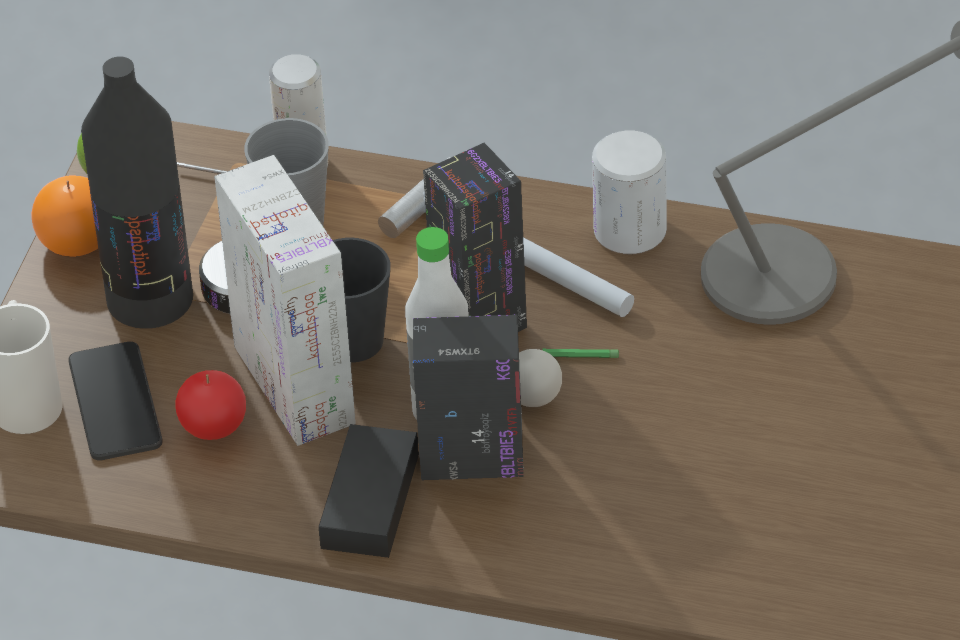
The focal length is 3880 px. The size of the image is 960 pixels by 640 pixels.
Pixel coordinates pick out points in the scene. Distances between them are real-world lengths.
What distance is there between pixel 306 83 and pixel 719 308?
0.479 metres

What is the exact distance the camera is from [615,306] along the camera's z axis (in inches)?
151.94

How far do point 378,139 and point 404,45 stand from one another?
7.70 inches

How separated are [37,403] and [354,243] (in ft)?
1.141

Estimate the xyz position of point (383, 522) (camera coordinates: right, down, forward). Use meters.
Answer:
(-0.091, 0.190, 3.650)

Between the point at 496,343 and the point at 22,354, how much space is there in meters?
0.462

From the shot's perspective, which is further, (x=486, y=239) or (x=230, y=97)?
(x=230, y=97)

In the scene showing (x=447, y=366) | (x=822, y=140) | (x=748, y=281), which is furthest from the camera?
(x=822, y=140)

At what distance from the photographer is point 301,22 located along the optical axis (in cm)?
548.4

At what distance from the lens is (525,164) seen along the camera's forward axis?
17.258 feet

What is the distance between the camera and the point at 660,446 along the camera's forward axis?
3751 millimetres

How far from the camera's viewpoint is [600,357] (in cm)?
383.5

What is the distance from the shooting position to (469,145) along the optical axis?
5.291m

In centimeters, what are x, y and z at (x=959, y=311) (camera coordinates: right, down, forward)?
(47.7, -0.8, 386.4)

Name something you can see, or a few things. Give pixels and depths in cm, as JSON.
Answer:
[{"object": "phone", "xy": [115, 401], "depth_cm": 380.8}, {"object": "bottle", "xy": [136, 202], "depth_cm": 376.4}]

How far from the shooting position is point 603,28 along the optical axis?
5.451 meters

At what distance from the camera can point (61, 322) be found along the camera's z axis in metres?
3.900

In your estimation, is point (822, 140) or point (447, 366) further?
point (822, 140)
